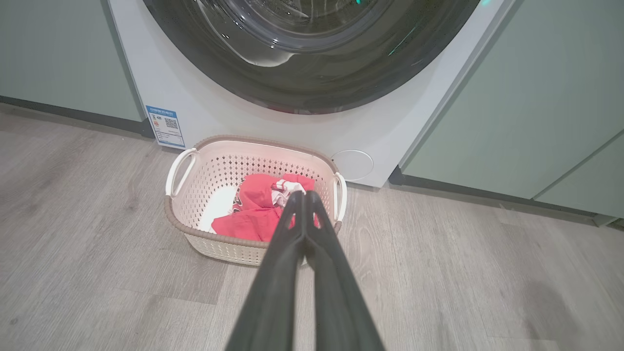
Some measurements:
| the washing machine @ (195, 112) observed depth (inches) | 21.1 |
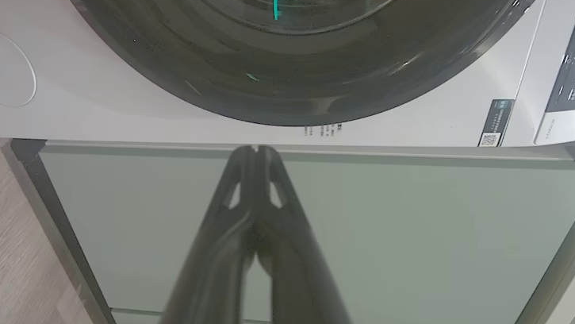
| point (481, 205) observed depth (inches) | 22.9 |
